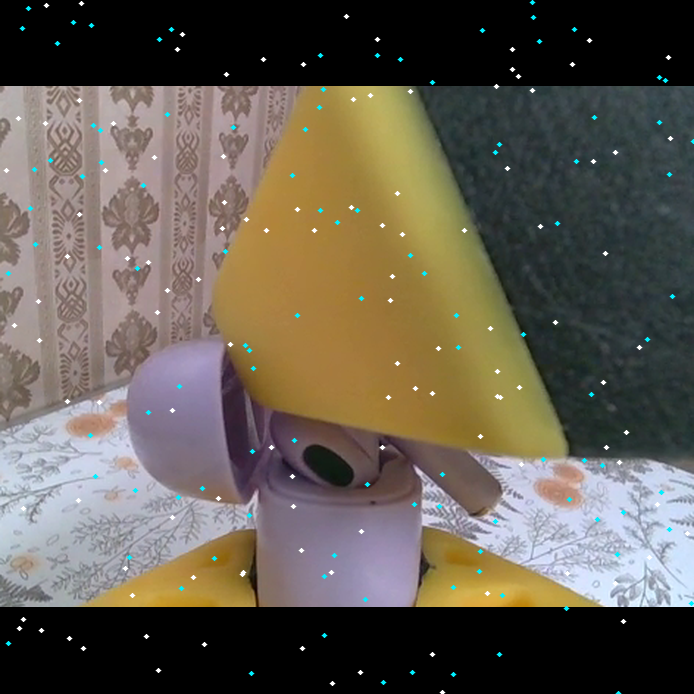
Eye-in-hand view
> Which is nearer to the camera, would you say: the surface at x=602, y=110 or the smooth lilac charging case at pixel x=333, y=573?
the surface at x=602, y=110
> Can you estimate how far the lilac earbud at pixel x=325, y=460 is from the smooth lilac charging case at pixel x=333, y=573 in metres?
0.012 m
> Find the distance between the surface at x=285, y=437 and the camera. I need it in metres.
0.065 m
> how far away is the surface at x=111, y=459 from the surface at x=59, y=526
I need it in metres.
0.084 m
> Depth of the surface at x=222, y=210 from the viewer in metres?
0.666 m
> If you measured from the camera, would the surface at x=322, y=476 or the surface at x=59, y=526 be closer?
the surface at x=322, y=476
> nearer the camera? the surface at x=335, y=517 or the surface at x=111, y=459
the surface at x=335, y=517
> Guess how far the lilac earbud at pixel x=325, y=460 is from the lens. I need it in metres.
0.064 m
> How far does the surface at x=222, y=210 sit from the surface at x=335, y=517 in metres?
0.646 m
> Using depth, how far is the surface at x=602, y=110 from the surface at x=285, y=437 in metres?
0.044 m
